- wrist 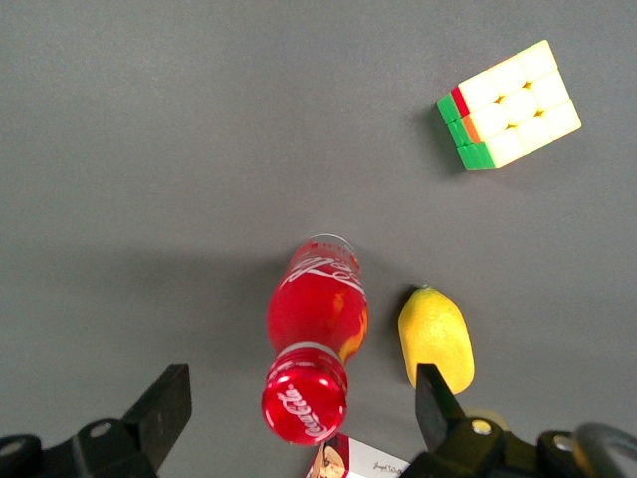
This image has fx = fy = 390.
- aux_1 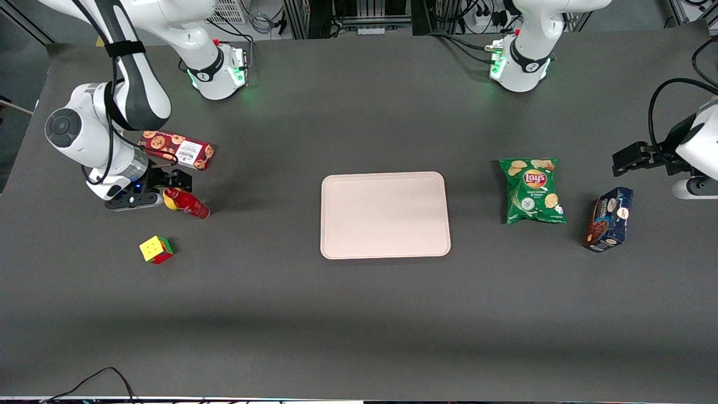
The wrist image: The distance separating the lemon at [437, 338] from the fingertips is 14 centimeters.
